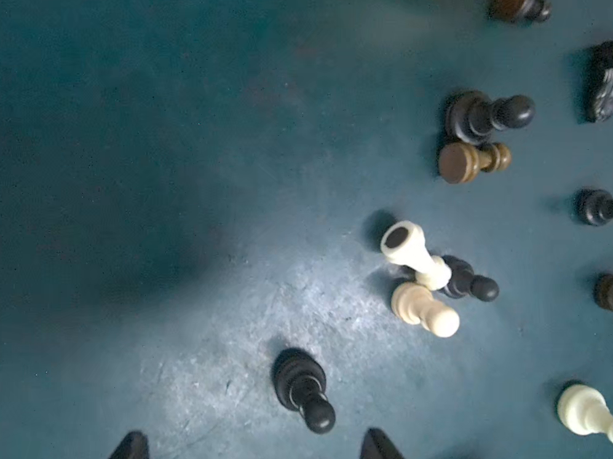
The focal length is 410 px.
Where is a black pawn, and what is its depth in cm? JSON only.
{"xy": [304, 388], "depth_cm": 15.6}
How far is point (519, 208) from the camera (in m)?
0.18
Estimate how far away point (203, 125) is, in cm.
15.3
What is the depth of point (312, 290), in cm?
16.7
